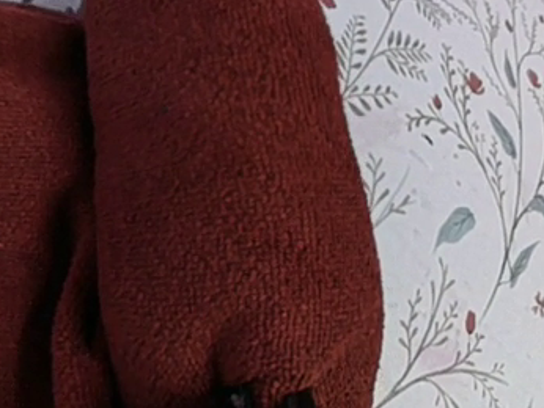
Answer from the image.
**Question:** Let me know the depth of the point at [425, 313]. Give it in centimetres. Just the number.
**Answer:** 16.8

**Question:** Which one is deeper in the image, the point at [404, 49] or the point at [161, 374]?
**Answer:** point at [404, 49]

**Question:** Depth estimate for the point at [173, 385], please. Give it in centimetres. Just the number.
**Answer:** 8.9

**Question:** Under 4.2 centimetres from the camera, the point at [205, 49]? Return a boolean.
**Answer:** false

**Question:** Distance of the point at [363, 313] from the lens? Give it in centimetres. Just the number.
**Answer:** 9.7

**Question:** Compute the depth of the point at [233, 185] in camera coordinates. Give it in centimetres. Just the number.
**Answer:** 9.3

